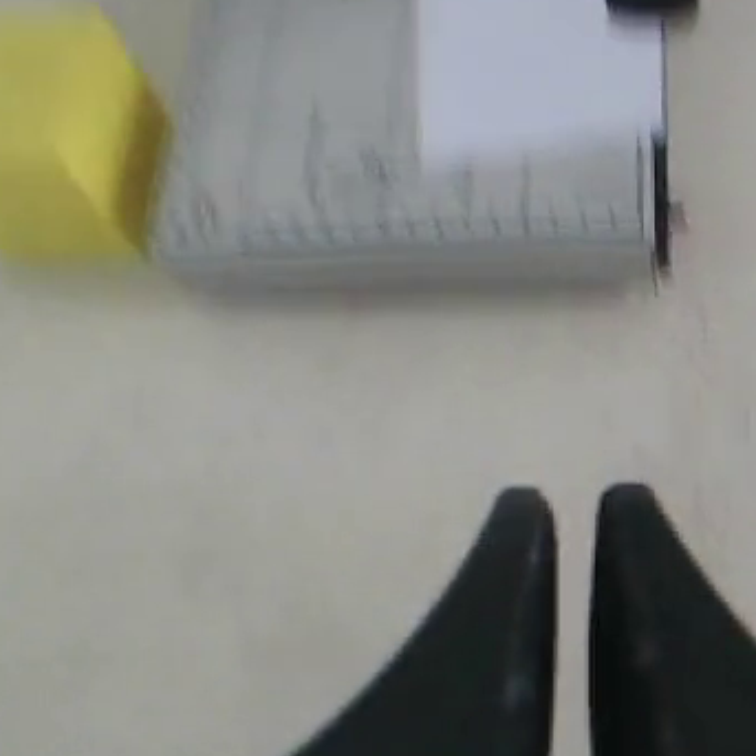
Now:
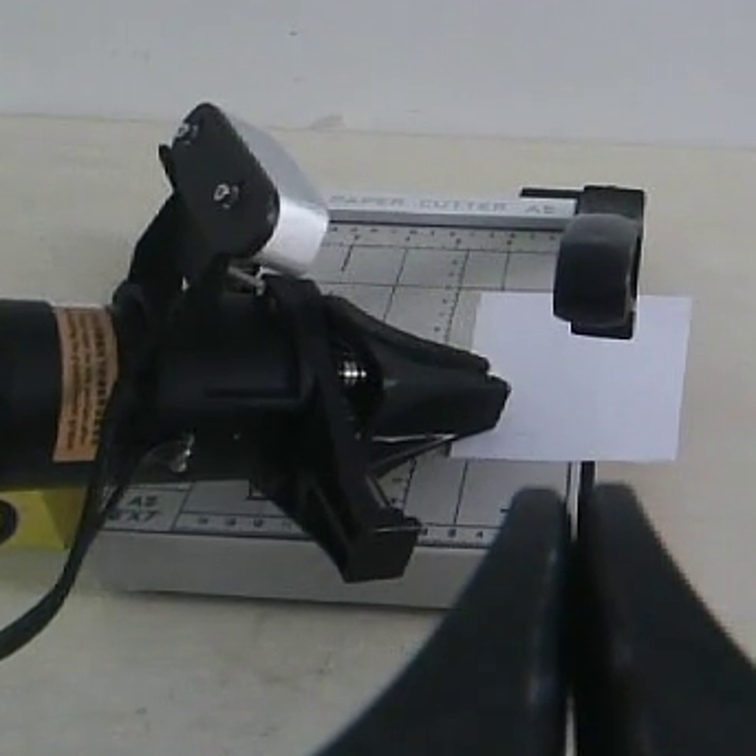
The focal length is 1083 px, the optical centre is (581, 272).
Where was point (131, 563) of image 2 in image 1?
[208, 277]
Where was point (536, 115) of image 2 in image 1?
out of view
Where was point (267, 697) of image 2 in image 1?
[366, 393]
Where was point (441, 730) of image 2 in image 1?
on the gripper
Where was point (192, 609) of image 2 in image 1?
[279, 313]
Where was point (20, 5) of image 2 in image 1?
out of view
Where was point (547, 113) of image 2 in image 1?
out of view
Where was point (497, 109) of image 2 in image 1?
out of view
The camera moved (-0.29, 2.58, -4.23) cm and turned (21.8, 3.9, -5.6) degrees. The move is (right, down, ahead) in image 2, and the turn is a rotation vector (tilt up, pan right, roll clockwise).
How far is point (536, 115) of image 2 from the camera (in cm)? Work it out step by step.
Same point in image 1: out of view, so can't triangulate
Estimated depth ≈ 69.2 cm
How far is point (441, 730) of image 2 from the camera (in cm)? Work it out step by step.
Same point in image 1: it moves with the camera, so can't triangulate
Estimated depth ≈ 7.2 cm
